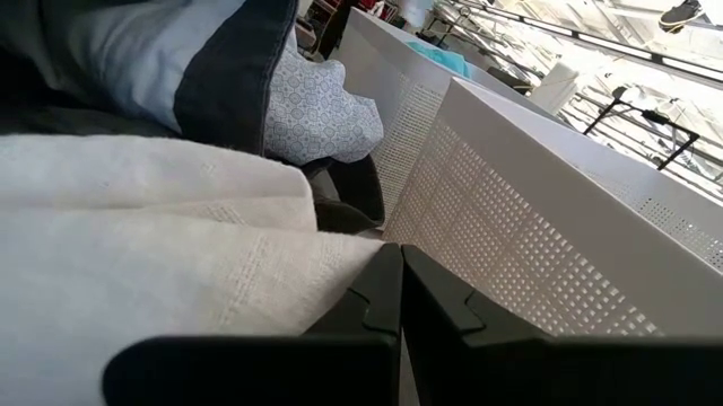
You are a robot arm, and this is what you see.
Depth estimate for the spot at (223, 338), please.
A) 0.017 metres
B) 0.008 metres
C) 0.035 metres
C) 0.035 metres

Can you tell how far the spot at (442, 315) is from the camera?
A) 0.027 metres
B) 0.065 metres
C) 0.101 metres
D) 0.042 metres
B) 0.065 metres

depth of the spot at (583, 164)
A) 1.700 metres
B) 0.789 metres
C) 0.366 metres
C) 0.366 metres

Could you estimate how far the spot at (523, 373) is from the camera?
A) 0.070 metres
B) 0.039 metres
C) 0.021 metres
B) 0.039 metres

